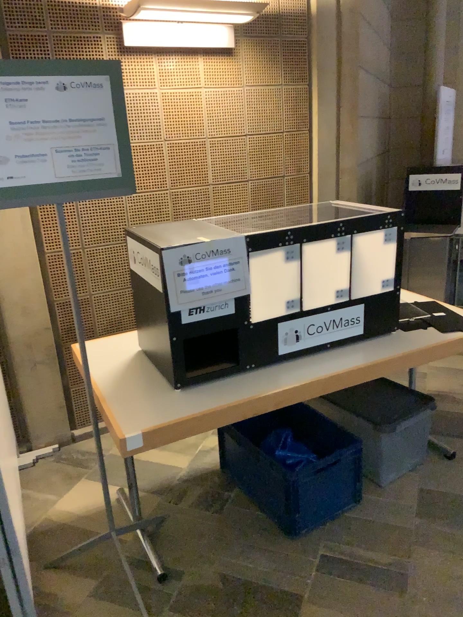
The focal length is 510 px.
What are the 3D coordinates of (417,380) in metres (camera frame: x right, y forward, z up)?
(1.16, 3.20, -0.49)

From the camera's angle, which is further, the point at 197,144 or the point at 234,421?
the point at 197,144

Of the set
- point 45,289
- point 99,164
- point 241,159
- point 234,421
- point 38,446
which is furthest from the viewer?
point 241,159

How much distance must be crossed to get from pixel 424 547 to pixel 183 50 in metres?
2.54

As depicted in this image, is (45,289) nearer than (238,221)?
No

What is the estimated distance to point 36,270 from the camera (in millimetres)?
2555

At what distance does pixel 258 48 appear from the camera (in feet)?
9.37

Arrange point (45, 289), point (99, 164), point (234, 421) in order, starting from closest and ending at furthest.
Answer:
point (99, 164)
point (234, 421)
point (45, 289)

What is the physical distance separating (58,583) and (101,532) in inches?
10.4

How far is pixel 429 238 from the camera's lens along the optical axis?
4078 mm

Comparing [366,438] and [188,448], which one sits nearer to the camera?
[366,438]

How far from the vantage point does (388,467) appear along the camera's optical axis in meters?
2.38

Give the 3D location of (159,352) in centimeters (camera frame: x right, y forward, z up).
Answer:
(-26, 189, -18)

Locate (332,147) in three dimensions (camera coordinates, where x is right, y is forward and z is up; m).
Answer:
(0.65, 3.26, 0.98)

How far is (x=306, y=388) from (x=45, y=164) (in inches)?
44.9

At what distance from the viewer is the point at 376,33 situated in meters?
4.40

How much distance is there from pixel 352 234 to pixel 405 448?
1124 millimetres

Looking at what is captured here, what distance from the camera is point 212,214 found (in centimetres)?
297

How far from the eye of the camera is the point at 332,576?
190 cm

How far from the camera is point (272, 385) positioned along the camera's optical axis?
181 centimetres

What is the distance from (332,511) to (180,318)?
1125mm

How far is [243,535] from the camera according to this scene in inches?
83.5

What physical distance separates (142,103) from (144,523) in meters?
2.00
